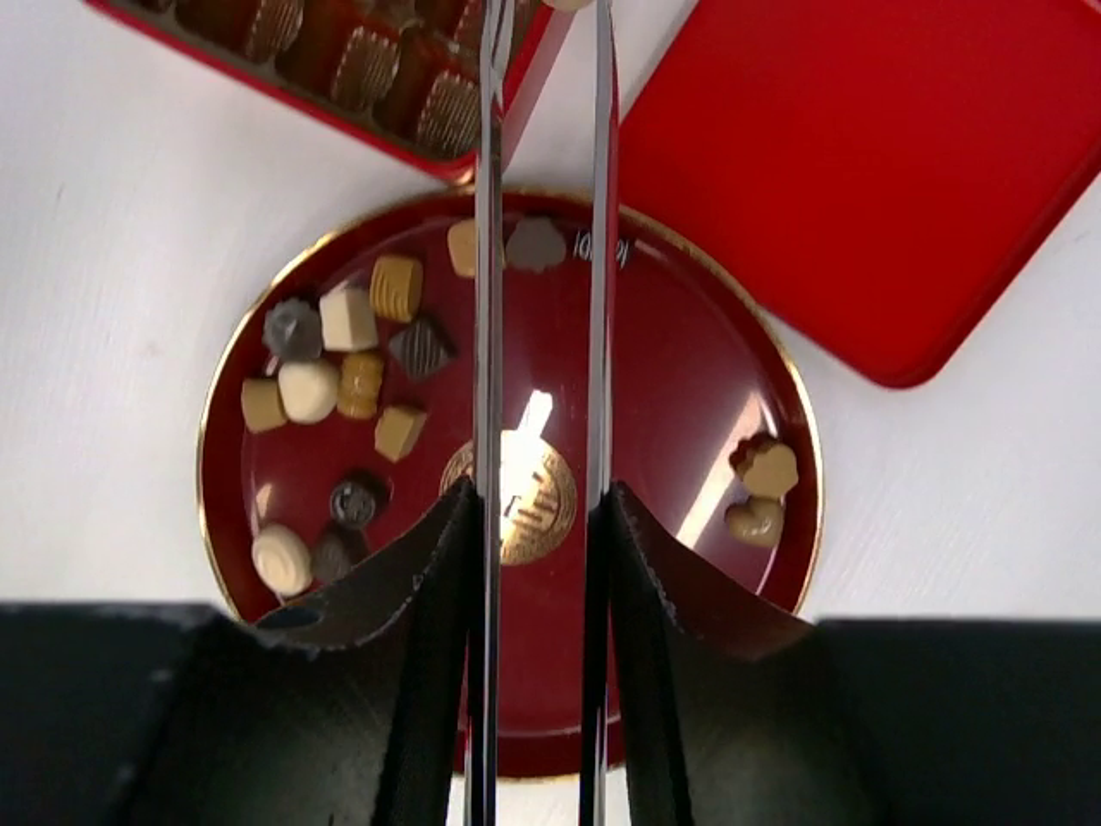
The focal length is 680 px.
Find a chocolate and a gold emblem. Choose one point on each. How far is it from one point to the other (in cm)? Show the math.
Chocolate: pixel (418, 348), depth ≈ 31.7 cm
Gold emblem: pixel (537, 480), depth ≈ 34.2 cm
Offset across the image ≈ 8.5 cm
Depth offset = 34.2 - 31.7 = 2.5 cm
Distance = √(offset across the image² + depth offset²) = √(8.5² + 2.5²) = 8.9 cm
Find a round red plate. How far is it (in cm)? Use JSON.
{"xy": [706, 382], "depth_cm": 32.7}
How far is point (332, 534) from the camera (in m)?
0.344
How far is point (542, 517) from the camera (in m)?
0.346
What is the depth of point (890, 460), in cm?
33.4
